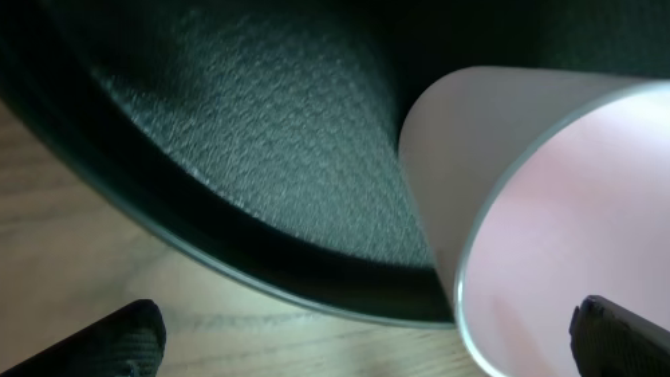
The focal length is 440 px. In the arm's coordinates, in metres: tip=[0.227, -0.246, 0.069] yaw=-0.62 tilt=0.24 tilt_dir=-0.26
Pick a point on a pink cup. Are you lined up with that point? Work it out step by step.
Pink cup: pixel (594, 177)
Spot straight below the gripper: (321, 185)
Offset right in the picture ≈ 0.081 m
Offset up in the picture ≈ 0.014 m
Picture right, in the arm's axes = (cos(yaw), sin(yaw)) = (cos(-0.62), sin(-0.62)) = (0.814, -0.581)
Picture up, in the arm's axes = (-sin(yaw), cos(yaw)) = (0.581, 0.814)
Move = offset right × picture right + offset up × picture up = 0.081 × (0.814, -0.581) + 0.014 × (0.581, 0.814) = (0.074, -0.036) m
New position = tip + move = (0.227, -0.246) + (0.074, -0.036) = (0.301, -0.282) m
Length of the move = √(0.074² + (-0.036)²) = 0.082 m
Lined up (within 0.02 m)? 0.082 ≥ 0.02, so no
